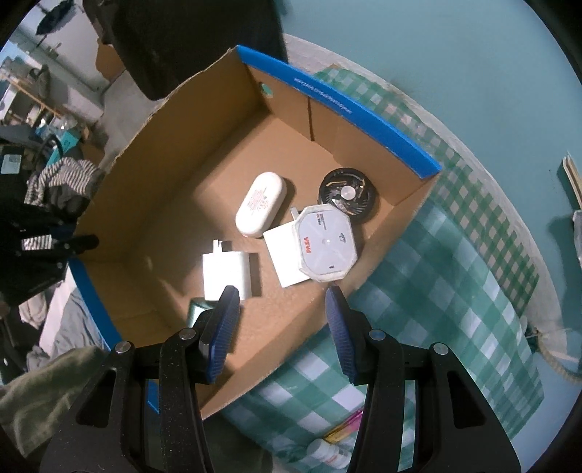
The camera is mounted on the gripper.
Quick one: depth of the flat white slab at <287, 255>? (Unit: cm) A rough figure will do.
21cm

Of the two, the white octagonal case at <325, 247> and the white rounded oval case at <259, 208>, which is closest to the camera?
The white octagonal case

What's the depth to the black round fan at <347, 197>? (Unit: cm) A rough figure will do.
21cm

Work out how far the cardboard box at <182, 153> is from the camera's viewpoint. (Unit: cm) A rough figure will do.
23cm

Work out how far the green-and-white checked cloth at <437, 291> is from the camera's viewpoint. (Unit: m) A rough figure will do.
0.21m

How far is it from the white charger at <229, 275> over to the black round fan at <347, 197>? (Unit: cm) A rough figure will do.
14cm

